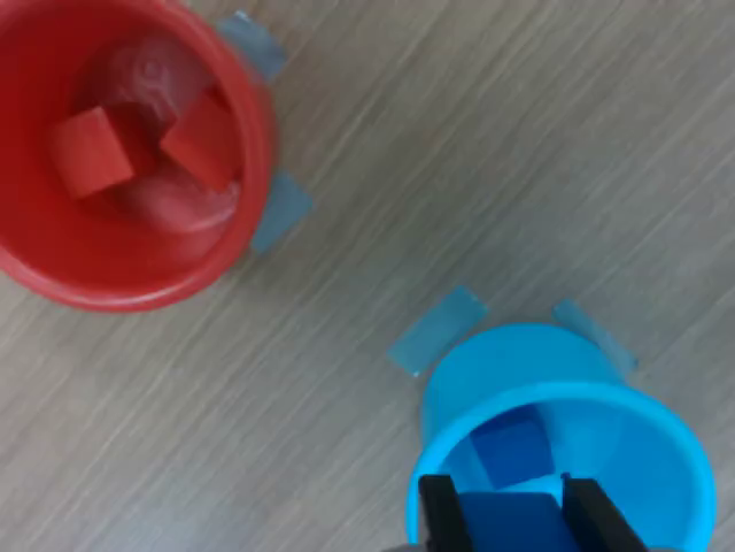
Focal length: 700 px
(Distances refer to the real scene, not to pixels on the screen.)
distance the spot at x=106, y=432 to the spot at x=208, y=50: 19.3 centimetres.
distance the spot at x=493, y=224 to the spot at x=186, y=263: 11.9 centimetres.
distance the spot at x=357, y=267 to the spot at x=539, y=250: 7.2 centimetres.
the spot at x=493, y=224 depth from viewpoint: 27.5 centimetres.
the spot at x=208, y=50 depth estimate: 18.5 centimetres.
